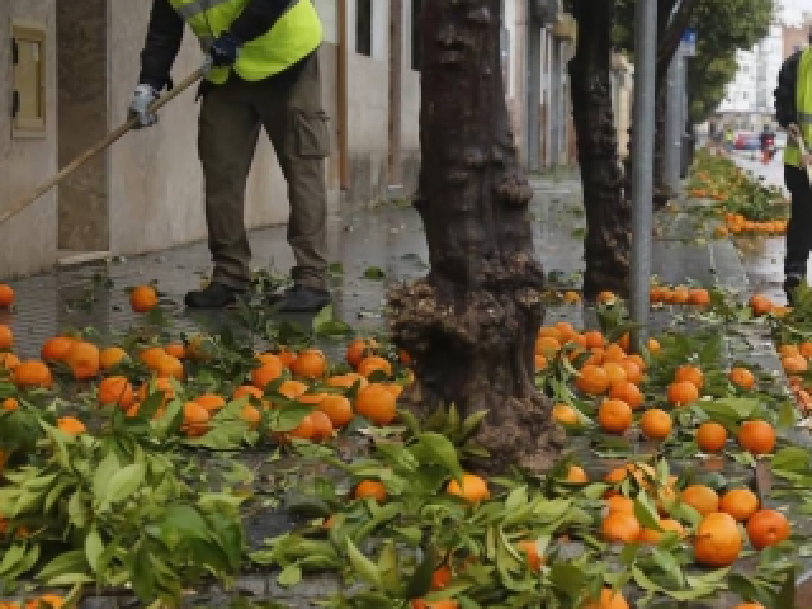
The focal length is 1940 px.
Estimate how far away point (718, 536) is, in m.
3.883
